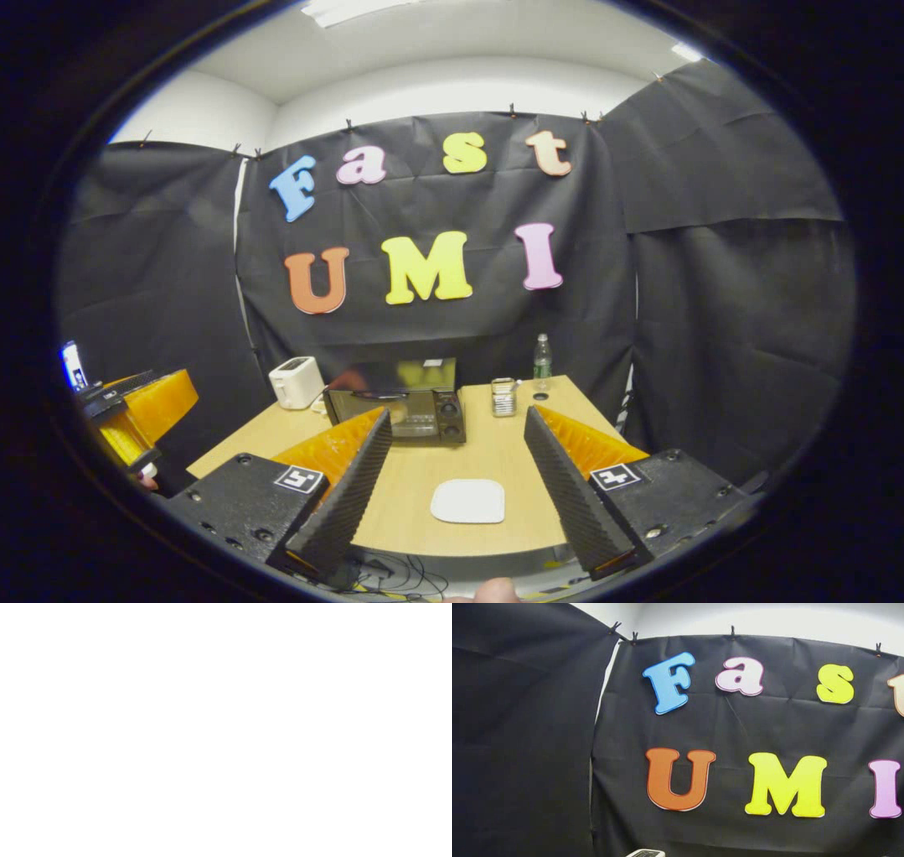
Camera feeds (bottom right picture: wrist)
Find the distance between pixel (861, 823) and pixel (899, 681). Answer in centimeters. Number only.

78.3

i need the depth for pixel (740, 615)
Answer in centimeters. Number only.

123.9

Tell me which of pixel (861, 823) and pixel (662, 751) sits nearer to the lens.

pixel (861, 823)

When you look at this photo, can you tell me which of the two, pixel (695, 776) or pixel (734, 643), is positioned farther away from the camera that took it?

pixel (734, 643)

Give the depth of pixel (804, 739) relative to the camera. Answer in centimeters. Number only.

93.4

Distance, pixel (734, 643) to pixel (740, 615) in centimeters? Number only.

24.2

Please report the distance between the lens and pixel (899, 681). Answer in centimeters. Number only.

84.5

